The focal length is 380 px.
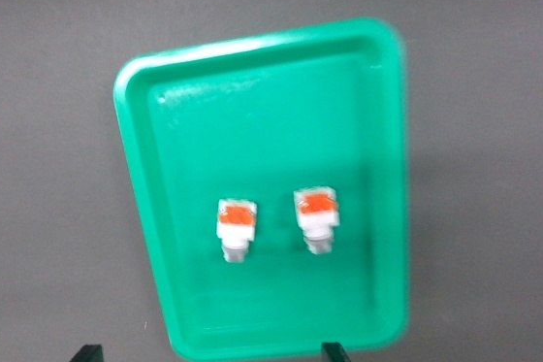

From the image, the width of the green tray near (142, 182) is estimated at 266 millimeters.
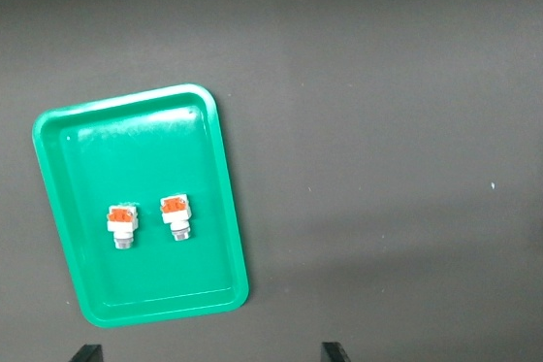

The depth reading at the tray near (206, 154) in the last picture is 548 millimeters.
